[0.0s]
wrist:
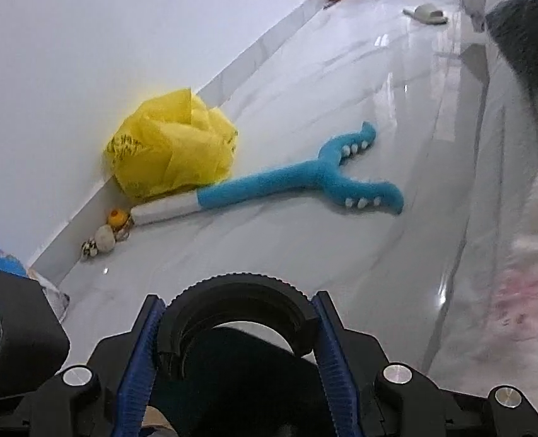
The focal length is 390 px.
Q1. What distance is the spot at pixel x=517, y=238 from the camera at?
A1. 8.0 in

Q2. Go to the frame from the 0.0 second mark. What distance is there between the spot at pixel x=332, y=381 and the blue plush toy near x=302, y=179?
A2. 31.3 in

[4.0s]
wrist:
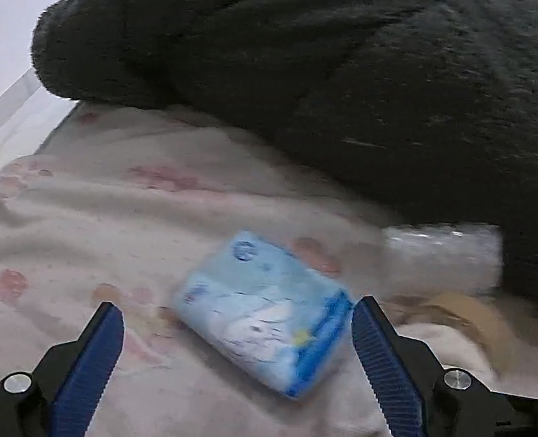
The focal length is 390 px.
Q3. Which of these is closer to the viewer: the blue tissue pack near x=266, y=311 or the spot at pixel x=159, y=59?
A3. The blue tissue pack near x=266, y=311

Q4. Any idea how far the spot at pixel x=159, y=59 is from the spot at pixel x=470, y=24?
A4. 8.8 in

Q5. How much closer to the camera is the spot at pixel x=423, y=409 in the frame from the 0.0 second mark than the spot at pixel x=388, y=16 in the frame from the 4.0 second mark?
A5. 4.9 in

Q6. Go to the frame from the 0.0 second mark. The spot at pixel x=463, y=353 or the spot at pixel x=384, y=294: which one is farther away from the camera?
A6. The spot at pixel x=384, y=294

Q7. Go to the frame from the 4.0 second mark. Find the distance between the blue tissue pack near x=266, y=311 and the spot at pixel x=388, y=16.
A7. 6.7 in

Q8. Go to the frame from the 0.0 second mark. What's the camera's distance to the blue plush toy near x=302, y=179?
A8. 34.2 in

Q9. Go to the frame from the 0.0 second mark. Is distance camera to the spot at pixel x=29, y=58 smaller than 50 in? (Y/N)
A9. Y

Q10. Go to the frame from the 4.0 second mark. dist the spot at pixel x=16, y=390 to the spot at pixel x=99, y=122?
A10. 11.2 in

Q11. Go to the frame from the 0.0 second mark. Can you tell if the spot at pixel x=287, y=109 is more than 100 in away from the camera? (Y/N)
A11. N

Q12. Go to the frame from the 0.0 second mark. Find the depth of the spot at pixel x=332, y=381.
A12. 3.5 in

